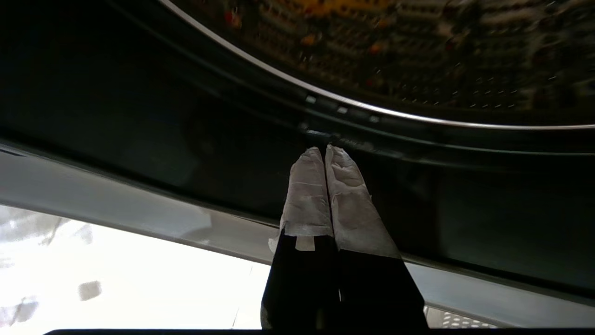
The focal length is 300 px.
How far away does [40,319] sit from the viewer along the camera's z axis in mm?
437

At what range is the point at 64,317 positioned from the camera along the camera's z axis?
0.441 meters

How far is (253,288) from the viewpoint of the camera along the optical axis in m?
0.478
